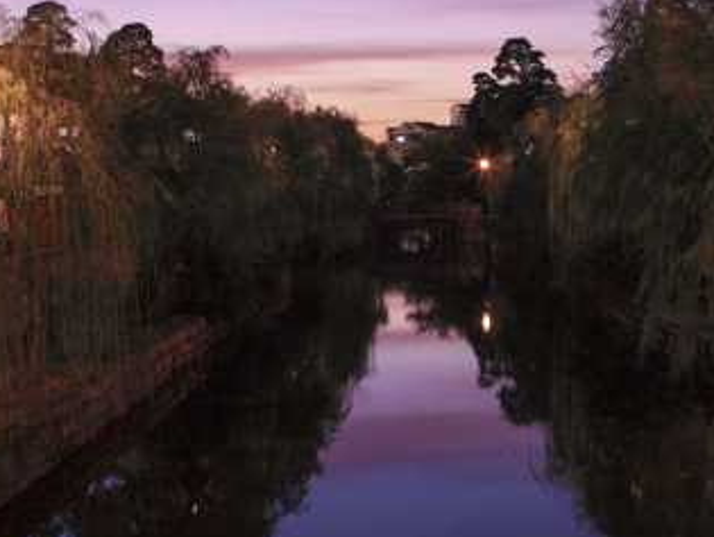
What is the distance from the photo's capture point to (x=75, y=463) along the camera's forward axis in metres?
13.4

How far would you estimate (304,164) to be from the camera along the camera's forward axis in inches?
1741

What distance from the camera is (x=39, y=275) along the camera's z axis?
12876 mm

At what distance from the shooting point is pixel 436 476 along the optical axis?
44.7ft

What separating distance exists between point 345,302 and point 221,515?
66.9ft

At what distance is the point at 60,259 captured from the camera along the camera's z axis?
13387 millimetres

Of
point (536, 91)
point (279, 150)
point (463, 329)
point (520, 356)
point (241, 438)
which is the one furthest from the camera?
point (536, 91)

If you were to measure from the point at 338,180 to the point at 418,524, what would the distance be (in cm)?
3929

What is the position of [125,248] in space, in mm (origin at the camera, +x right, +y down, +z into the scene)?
(-2473, -225, 14323)

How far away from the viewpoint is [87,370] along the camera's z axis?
1496 centimetres

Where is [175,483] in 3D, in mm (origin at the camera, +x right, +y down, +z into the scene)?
(-1730, 2051, 12947)

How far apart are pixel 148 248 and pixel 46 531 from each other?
641 cm

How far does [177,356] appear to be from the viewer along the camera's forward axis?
64.6ft

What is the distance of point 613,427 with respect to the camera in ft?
51.0

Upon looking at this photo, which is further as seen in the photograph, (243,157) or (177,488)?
(243,157)

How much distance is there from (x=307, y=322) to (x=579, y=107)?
764 centimetres

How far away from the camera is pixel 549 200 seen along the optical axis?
31266 millimetres

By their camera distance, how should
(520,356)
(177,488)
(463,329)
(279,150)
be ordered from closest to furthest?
(177,488), (520,356), (463,329), (279,150)

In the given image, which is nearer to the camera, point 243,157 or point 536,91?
point 243,157

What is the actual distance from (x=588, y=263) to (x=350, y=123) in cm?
3080

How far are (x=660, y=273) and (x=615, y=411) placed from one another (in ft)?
7.68

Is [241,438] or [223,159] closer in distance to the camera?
[241,438]

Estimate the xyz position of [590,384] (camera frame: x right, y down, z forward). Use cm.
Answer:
(330, 163, 1876)
